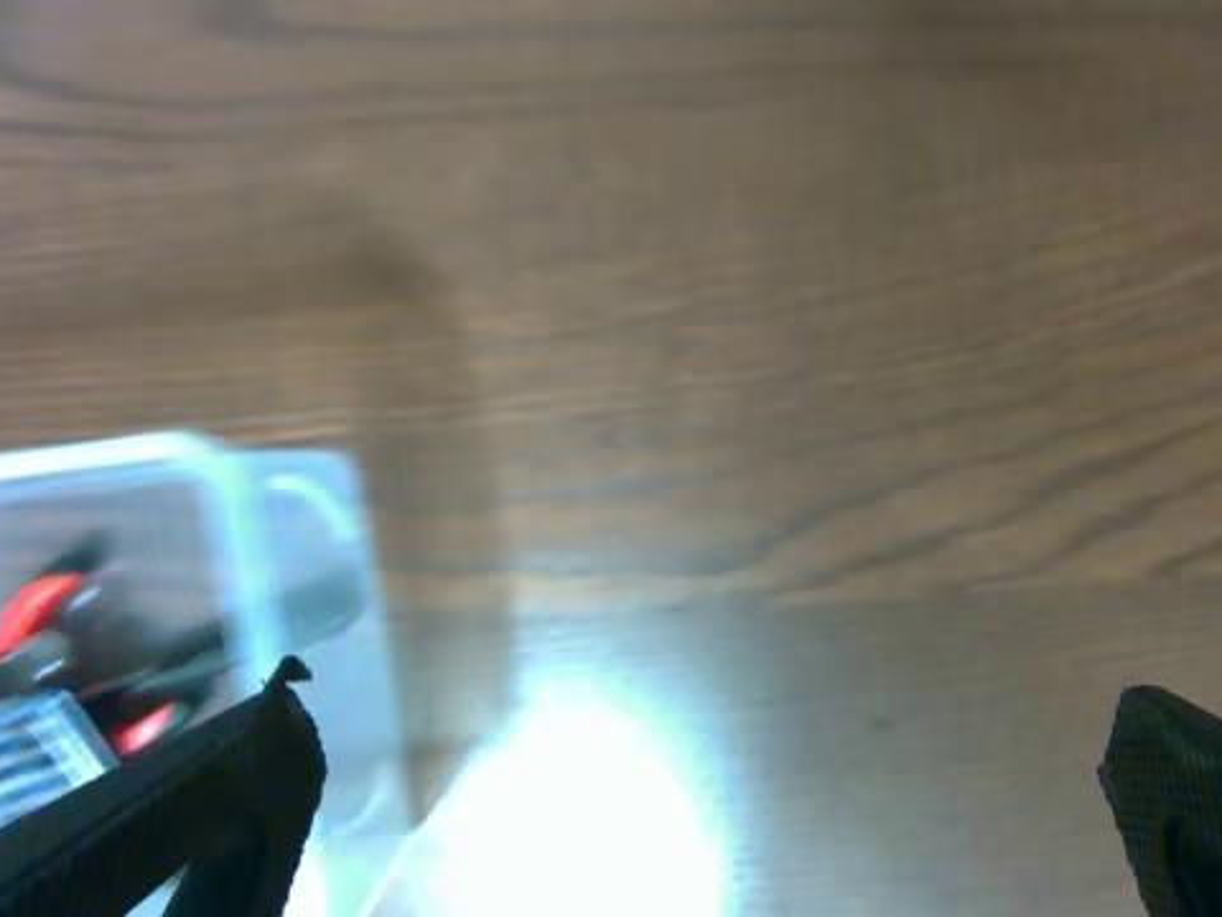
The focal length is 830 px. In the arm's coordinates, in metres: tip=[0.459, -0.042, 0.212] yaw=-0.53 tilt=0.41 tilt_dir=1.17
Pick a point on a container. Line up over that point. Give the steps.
Container: at (230, 526)
Where the gripper would land: (740, 534)
Gap right in the image ≈ -0.204 m
Gap up in the image ≈ 0.000 m
Image right, in the arm's axes = (cos(yaw), sin(yaw)) = (cos(-0.53), sin(-0.53)) = (0.863, -0.506)
Image up, in the arm's axes = (-sin(yaw), cos(yaw)) = (0.506, 0.863)
Move = gap right · image right + gap up · image up = -0.204 · (0.863, -0.506) + 0.000 · (0.506, 0.863) = (-0.176, 0.103) m
New position = tip + move = (0.459, -0.042) + (-0.176, 0.103) = (0.283, 0.061) m
Distance to move = √((-0.176)² + 0.103²) = 0.204 m
Already lined up (within 0.02 m)? 0.204 ≥ 0.02, so no
